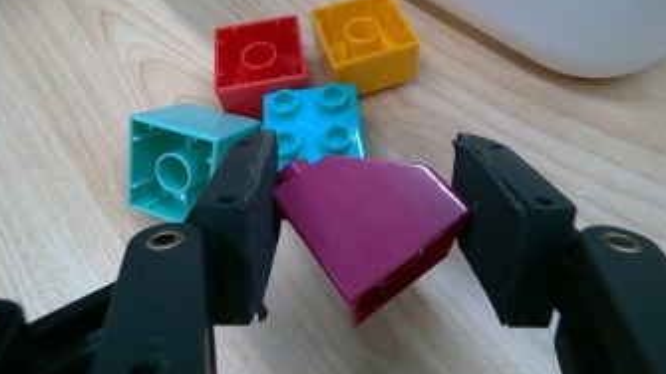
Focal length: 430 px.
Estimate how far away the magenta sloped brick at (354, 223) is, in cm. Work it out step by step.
True size: about 3.3 cm
Endpoints: (312, 253), (431, 170)
Size in pixels = sqrt((431 - 312)^2 + (253 - 170)^2) = 145 px
Depth = focal length * true size / size in pixels = 430 * 3.3 / 145 = 9.8 cm
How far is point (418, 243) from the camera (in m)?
0.09
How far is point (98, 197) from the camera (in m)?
0.16
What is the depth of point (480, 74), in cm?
16.9
